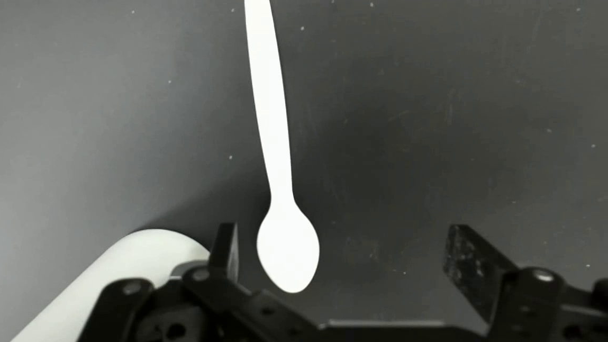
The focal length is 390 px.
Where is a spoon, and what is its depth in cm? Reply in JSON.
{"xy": [277, 143], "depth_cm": 18.3}
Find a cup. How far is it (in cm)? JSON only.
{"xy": [57, 328], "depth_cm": 13.3}
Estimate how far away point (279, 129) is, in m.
0.181
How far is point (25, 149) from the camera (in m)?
0.191
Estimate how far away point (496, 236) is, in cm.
19.5
